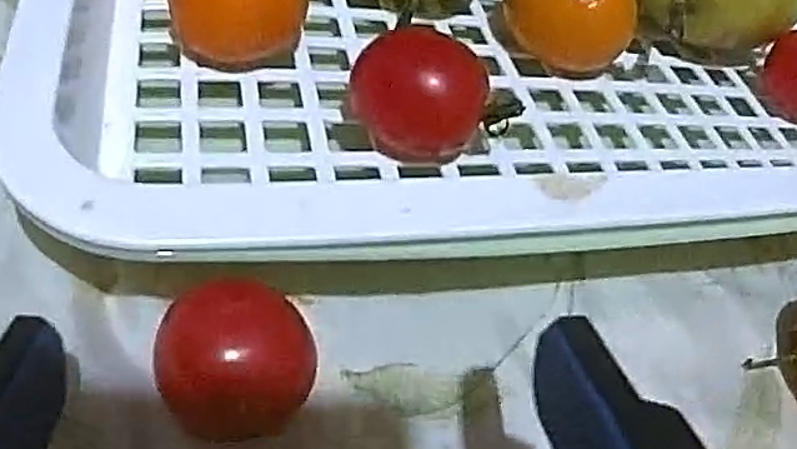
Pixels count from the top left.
How wide does the large tomato at (235,348) measure?
1.2 in.
Which is further into the scene, the large tomato at (235,348) or the white slotted tray?
The white slotted tray.
